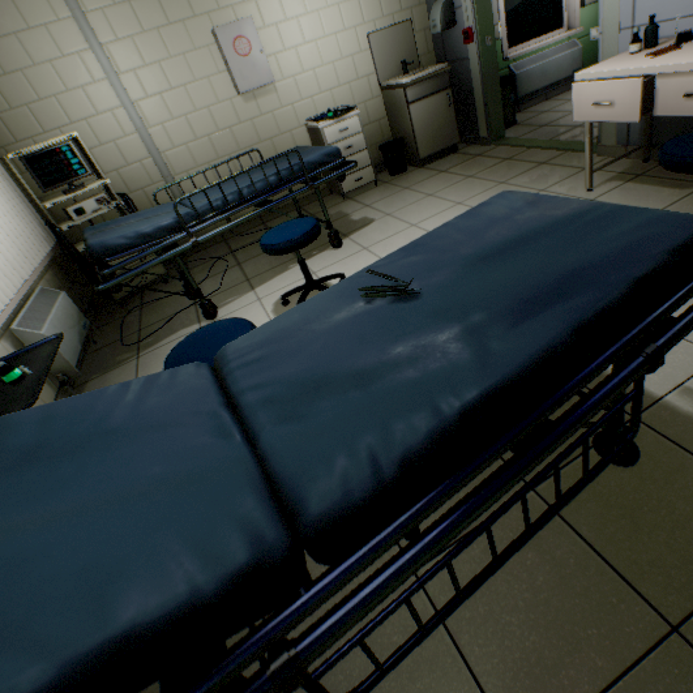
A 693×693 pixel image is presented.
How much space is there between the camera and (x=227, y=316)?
3376mm

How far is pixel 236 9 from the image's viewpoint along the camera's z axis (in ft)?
13.3

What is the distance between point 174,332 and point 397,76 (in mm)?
4027

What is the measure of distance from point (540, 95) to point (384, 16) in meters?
2.66

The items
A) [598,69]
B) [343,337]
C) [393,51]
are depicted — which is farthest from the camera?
[393,51]

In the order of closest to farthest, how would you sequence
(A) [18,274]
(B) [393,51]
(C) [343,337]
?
(C) [343,337], (A) [18,274], (B) [393,51]

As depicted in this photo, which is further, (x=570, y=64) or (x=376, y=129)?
(x=570, y=64)

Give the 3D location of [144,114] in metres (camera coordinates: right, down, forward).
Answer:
(-2.03, -2.36, 4.21)

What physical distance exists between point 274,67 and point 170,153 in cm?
146

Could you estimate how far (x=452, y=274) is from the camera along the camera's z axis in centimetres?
120

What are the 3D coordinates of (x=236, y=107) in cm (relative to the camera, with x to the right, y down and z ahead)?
(-118, -261, 446)

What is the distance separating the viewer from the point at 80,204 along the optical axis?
3.79 m

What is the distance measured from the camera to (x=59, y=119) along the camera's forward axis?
4007 mm

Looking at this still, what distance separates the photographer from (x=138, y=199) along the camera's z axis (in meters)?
4.55

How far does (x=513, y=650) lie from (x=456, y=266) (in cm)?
107

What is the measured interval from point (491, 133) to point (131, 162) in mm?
4028

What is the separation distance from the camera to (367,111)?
4.96 metres

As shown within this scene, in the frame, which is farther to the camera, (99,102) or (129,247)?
(99,102)

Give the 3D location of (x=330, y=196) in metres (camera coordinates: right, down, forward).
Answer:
(-0.18, -1.91, 5.19)

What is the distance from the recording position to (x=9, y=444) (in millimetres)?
979

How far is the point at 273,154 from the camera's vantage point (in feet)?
15.8

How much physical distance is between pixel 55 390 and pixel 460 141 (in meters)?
5.15

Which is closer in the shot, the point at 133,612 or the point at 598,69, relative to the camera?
the point at 133,612
